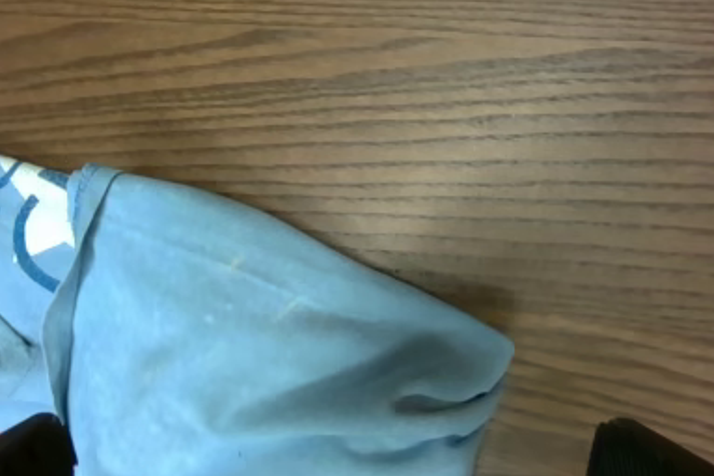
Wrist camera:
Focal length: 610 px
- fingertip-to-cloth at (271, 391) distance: 179 millimetres
